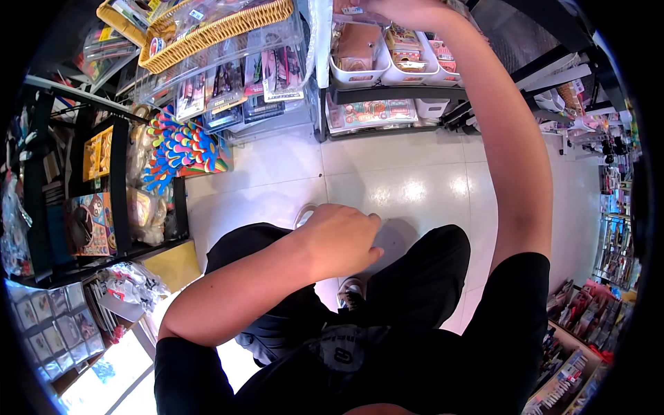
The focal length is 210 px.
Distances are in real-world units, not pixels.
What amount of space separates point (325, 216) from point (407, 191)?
61.2 cm

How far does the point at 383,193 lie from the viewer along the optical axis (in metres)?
0.756

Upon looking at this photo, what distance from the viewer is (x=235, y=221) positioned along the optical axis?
0.776 m

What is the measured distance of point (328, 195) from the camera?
30.02 inches

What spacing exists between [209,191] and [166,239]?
274 millimetres

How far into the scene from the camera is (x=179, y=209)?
2.290 feet

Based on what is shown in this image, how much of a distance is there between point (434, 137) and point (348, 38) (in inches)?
25.54

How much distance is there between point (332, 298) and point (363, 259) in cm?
59.9

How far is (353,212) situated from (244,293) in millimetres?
161

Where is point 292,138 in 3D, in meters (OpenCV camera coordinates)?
(-0.113, -0.261, 0.748)

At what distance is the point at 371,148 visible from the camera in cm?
74.4

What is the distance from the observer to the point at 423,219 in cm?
77.6

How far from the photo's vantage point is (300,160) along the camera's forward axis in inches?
29.60

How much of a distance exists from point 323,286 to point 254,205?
16.15 inches

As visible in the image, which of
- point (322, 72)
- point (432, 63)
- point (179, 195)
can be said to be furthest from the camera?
point (179, 195)

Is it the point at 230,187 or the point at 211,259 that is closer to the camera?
the point at 211,259

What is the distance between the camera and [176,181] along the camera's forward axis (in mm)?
668

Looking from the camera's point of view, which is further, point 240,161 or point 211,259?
point 240,161

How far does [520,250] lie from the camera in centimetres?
16.0

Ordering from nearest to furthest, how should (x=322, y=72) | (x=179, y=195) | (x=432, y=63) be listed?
(x=322, y=72) < (x=432, y=63) < (x=179, y=195)

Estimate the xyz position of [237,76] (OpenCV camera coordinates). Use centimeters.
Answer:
(-16.9, -26.2, 33.2)

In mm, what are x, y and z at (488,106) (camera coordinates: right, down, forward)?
(179, -112, 158)
